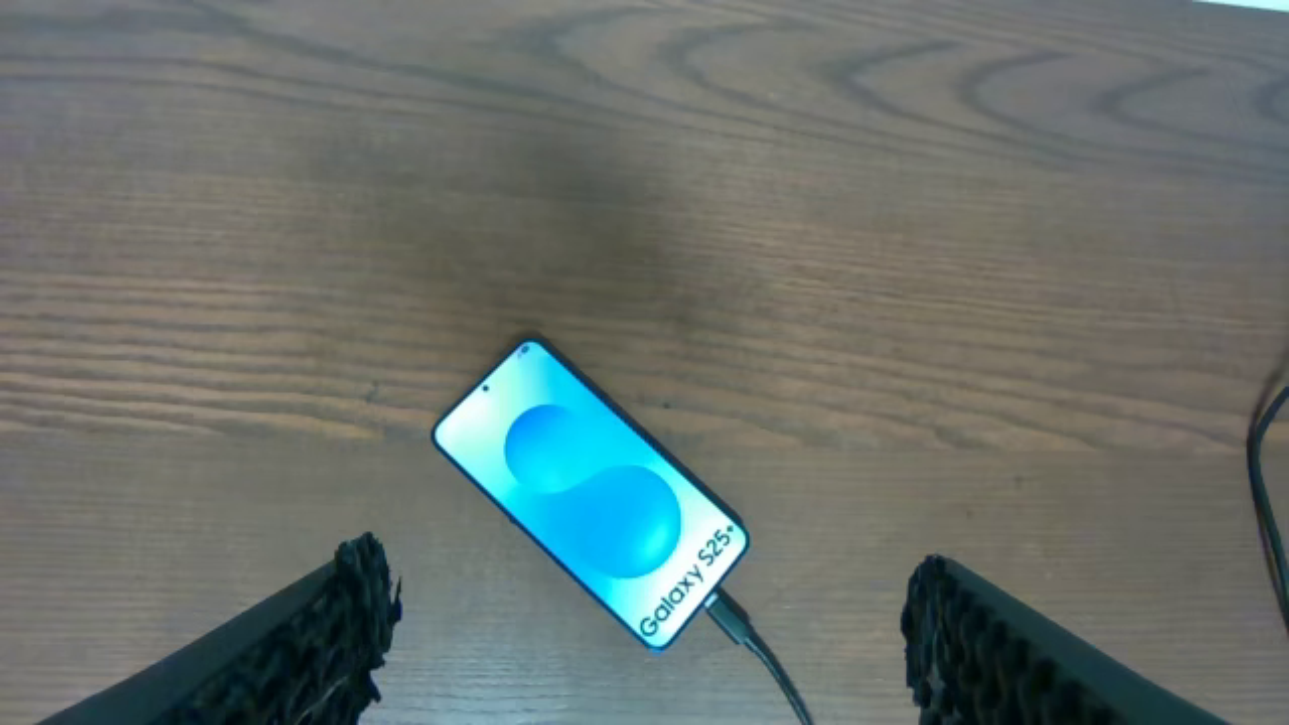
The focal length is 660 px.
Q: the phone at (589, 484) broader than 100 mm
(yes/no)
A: no
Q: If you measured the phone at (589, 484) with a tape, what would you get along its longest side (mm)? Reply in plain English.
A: It's 155 mm long.
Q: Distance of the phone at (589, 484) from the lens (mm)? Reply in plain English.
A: It's about 326 mm away.
